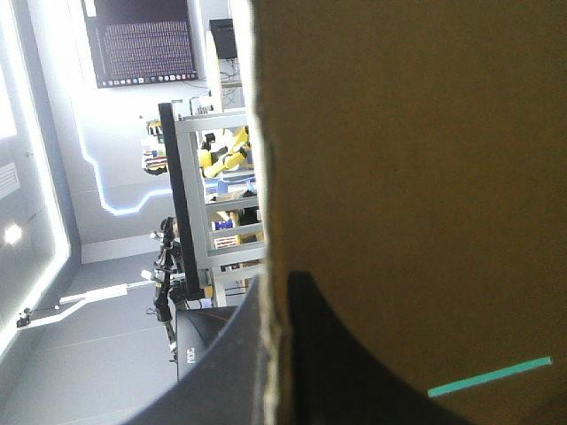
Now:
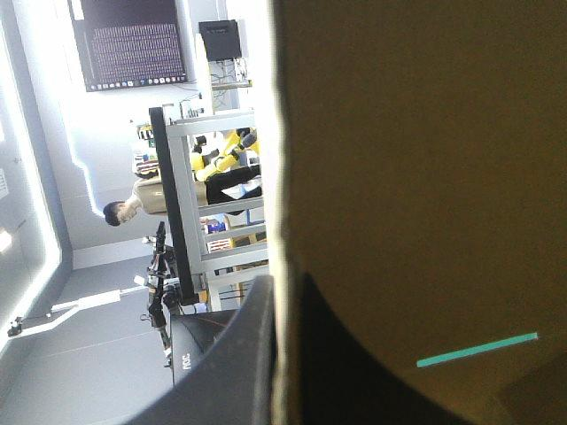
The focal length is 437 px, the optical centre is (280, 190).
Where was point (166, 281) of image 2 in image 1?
[172, 275]
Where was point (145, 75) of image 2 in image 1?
[156, 72]
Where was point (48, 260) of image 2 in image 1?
[57, 254]
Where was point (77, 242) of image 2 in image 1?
[86, 236]
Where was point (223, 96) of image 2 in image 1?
[233, 93]
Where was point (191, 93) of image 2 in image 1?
[201, 90]
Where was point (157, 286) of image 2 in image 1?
[163, 280]
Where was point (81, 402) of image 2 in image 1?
[87, 394]
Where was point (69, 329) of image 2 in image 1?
[77, 322]
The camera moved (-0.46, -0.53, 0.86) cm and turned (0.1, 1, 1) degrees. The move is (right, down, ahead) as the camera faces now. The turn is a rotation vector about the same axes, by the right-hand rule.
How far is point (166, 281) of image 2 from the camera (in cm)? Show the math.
Same point in image 1: (172, 275)
Lens distortion: small
With the camera's turn undone = (172, 275) rotated by (-0.1, -1, -1) degrees = (165, 278)
Disparity in y = 278 - 281 = -3 px, too small to triangulate
Depth by eye ≈ 186.3 cm
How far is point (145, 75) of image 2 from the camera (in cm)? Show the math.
Same point in image 1: (156, 72)
Lens distortion: small
With the camera's turn undone = (156, 72) rotated by (-0.1, -1, -1) degrees = (146, 74)
Disparity in x = 146 - 145 = 1 px, too small to triangulate
Depth by eye ≈ 468.2 cm
